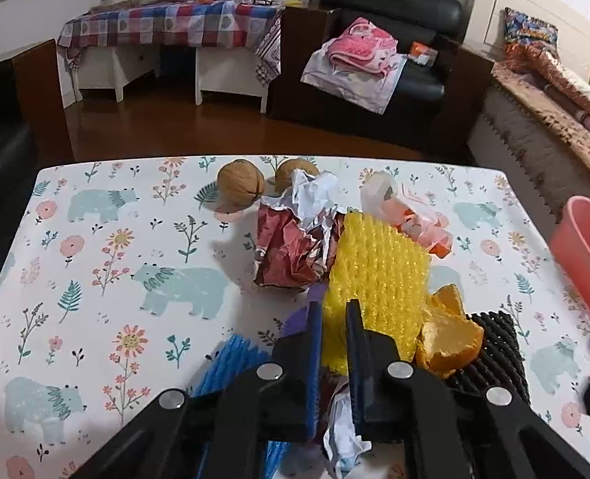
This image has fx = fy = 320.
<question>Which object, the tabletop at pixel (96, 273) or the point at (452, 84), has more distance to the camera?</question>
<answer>the point at (452, 84)</answer>
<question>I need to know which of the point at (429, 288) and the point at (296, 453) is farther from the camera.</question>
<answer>the point at (429, 288)</answer>
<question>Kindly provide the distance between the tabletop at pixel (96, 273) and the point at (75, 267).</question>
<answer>2.0 centimetres</answer>
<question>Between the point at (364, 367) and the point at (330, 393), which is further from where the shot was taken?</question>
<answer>the point at (330, 393)</answer>
